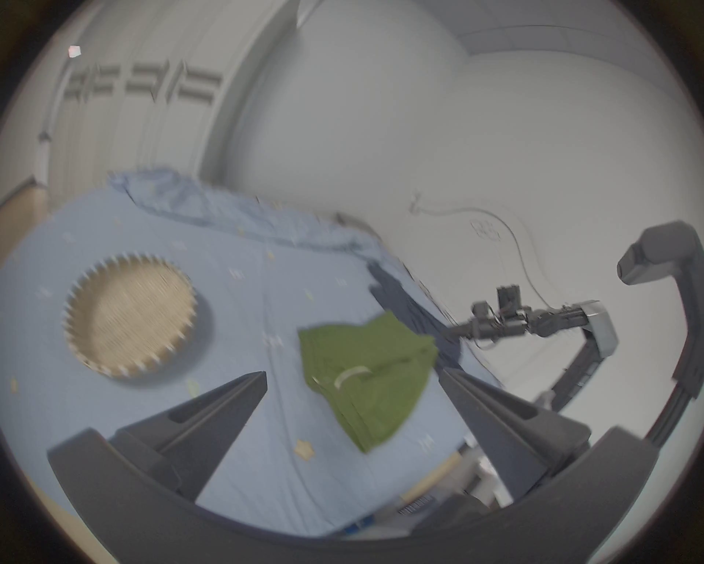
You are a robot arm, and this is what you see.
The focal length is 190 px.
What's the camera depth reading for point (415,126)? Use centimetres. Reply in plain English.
It's 150.3 cm away.
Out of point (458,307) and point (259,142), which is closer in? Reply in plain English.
Point (458,307) sits closer.
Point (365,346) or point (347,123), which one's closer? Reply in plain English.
Should be point (365,346).
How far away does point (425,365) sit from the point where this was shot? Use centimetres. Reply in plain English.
The depth is 57.9 cm.
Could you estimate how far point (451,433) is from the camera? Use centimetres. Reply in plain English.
Approximately 42.0 cm.
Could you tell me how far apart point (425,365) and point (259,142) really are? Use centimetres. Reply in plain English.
Somewhere around 184.7 cm.
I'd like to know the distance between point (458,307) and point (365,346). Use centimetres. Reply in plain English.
I get 79.4 cm.
